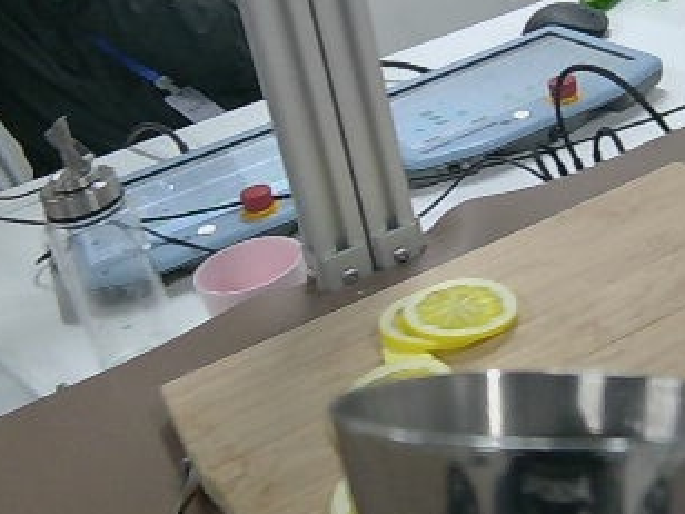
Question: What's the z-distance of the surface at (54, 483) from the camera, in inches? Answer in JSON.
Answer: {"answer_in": 20.3}

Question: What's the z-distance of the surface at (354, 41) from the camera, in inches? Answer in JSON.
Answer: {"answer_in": 21.7}

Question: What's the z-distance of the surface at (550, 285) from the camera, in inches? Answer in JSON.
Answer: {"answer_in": 20.6}

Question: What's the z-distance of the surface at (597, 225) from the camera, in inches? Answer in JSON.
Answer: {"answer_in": 22.3}

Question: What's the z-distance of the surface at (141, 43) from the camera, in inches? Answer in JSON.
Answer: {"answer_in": 52.8}

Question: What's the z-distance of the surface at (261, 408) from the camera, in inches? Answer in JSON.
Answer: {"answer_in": 19.5}

